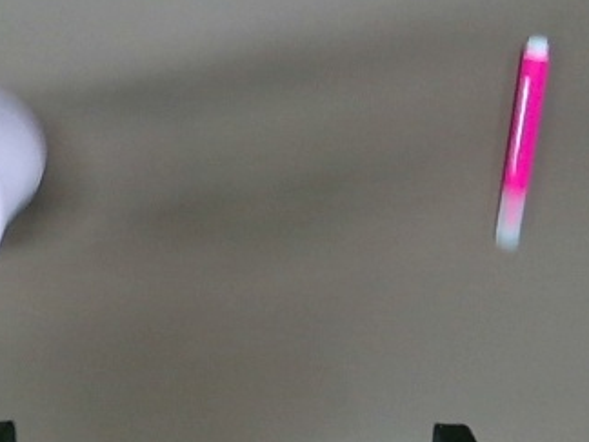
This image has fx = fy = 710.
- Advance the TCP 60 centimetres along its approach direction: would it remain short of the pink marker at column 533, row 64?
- No
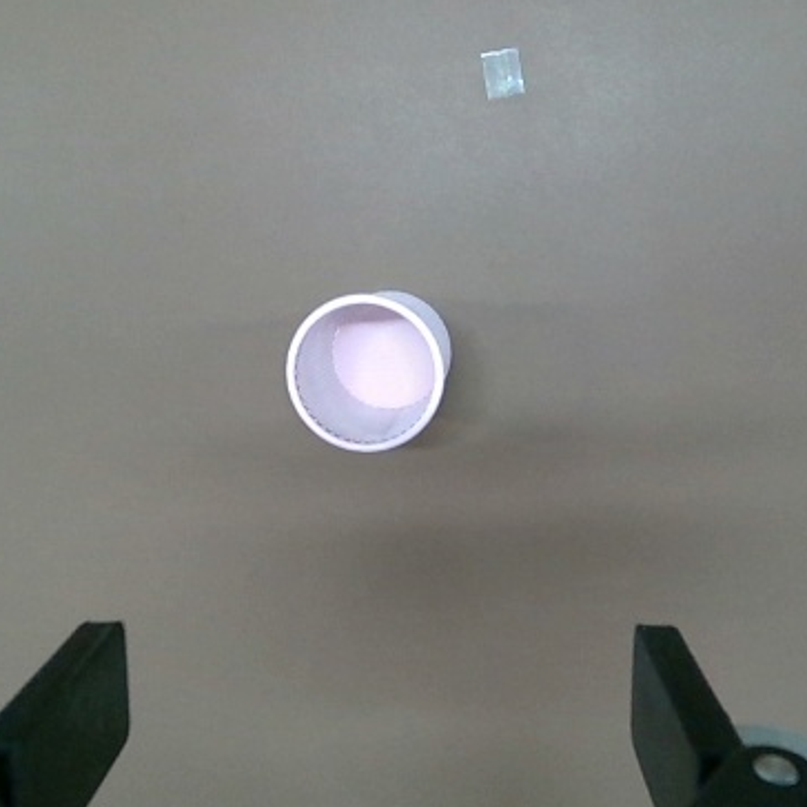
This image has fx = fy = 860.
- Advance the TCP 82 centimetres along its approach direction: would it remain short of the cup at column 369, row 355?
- No
